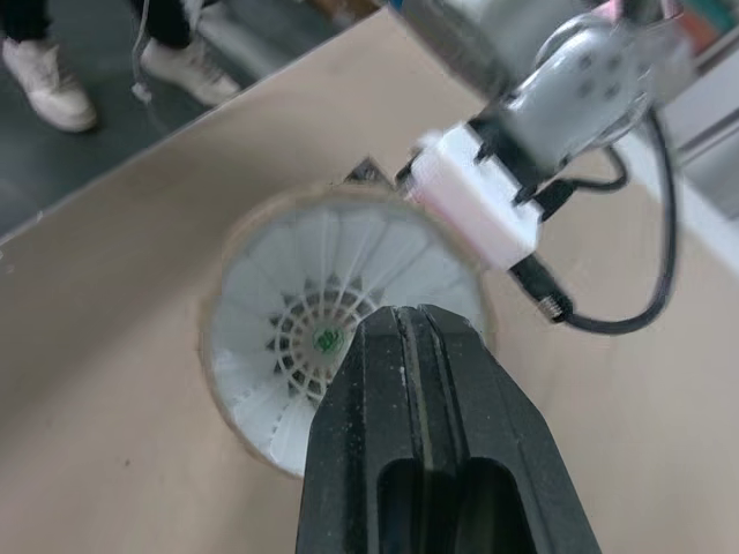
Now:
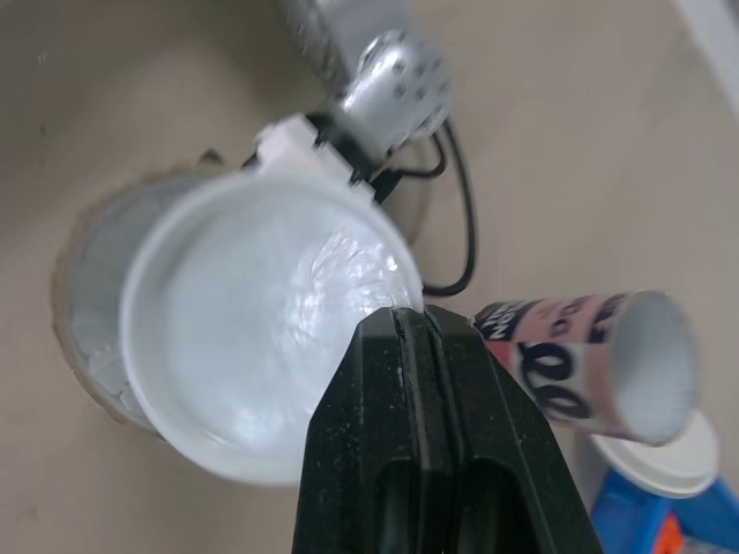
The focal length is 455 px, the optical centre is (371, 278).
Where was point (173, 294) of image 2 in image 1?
moved
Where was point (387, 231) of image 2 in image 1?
moved
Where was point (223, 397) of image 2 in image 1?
out of view
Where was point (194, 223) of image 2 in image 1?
moved
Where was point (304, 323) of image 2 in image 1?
out of view
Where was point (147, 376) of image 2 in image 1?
moved
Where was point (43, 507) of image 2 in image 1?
out of view
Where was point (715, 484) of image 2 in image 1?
out of view
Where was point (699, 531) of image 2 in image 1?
out of view
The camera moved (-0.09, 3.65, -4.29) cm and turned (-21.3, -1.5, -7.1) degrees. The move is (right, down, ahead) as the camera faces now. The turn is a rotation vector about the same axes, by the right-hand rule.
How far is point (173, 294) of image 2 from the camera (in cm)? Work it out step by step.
Same point in image 1: it moved, so can't triangulate
Estimated depth ~ 10.0 cm
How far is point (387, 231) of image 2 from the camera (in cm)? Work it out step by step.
Same point in image 1: it moved, so can't triangulate
Estimated depth ~ 10.8 cm
